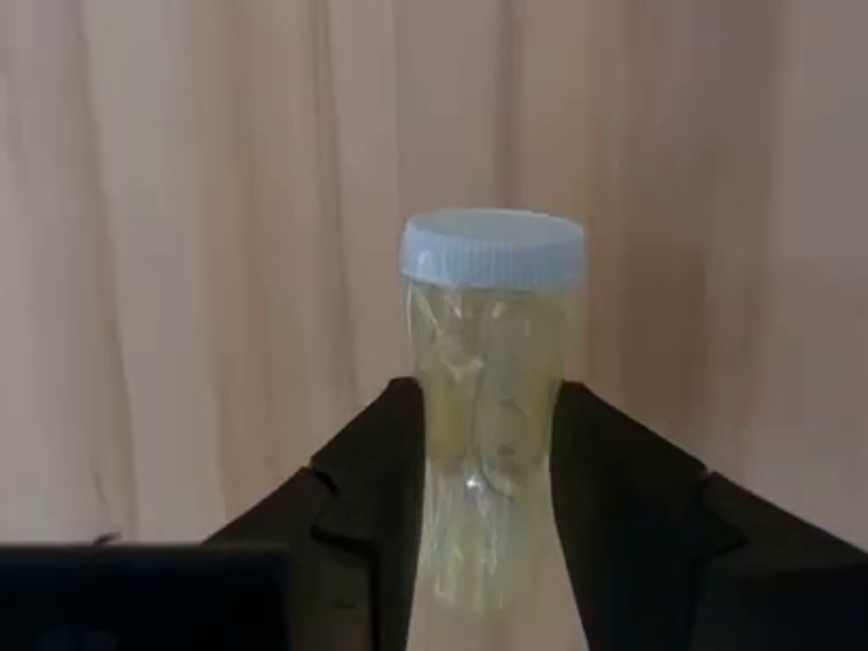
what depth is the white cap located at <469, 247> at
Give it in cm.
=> 10.9 cm
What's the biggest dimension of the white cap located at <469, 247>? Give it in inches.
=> 1.1 in
